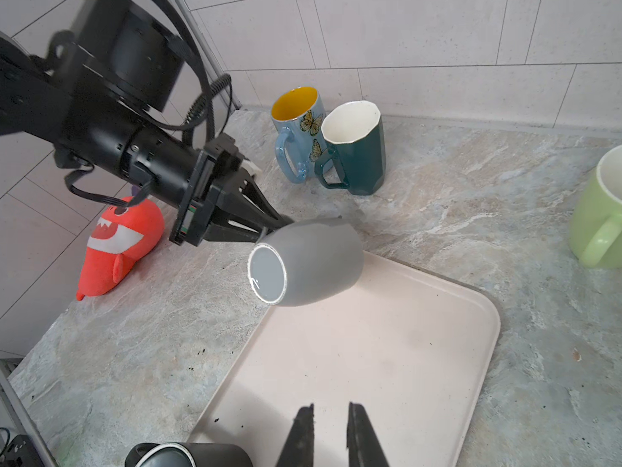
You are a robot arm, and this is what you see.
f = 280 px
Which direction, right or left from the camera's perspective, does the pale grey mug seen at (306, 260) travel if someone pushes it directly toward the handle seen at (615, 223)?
right
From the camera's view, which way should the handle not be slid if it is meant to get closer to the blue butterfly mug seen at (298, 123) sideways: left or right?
right
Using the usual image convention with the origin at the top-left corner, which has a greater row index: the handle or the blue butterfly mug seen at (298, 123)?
the handle
